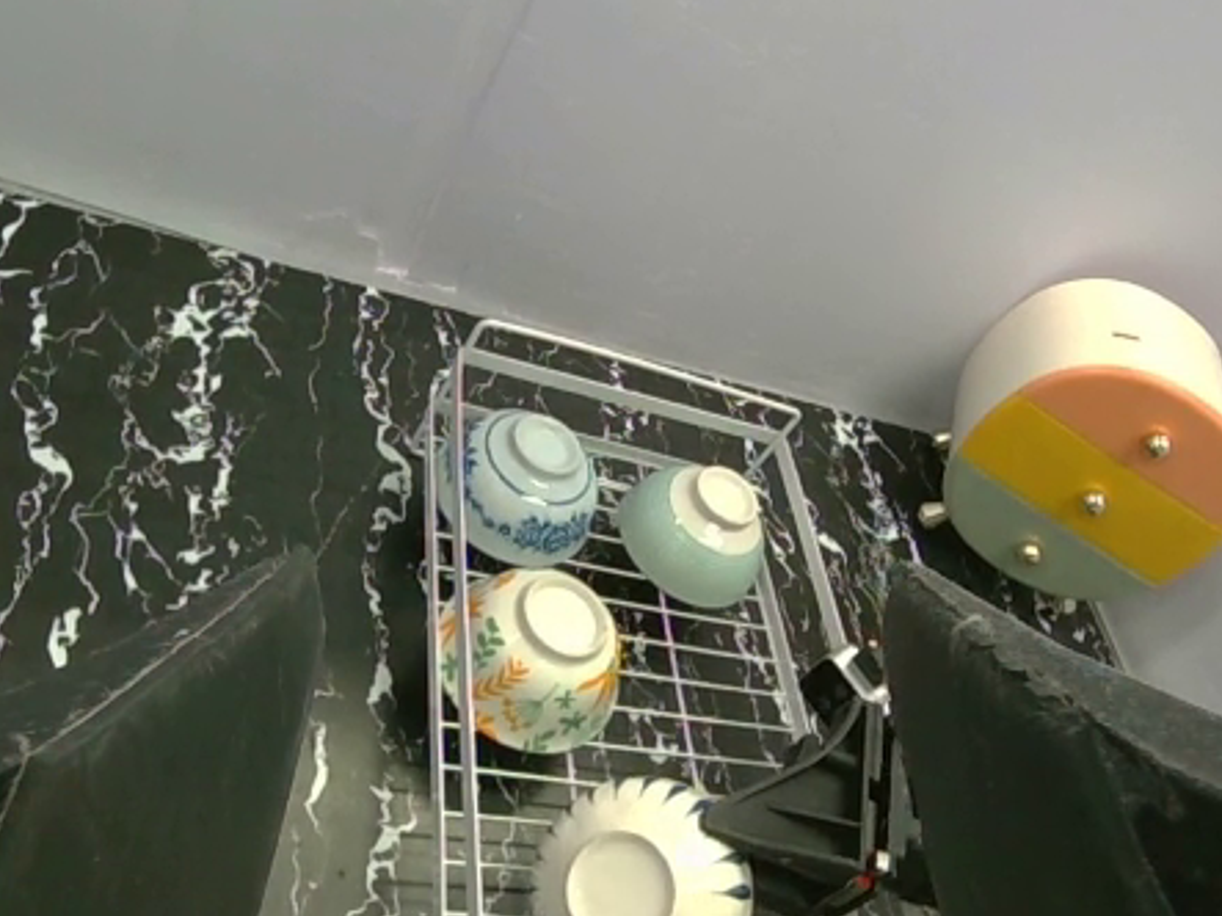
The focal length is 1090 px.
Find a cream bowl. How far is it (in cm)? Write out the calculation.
Location: (542, 630)
Endpoints: (539, 569), (550, 750)
Span in pixels = √((550 - 539)² + (750 - 569)²) = 181 px
Actual span ≈ 10.3 cm
Distance = focal length · actual span / span in pixels = 1090 · 10.3 / 181 = 62.0 cm
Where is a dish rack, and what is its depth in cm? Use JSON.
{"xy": [707, 713], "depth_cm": 75.4}
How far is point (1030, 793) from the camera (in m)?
0.096
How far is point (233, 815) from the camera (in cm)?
11.6
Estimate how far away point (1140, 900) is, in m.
0.077
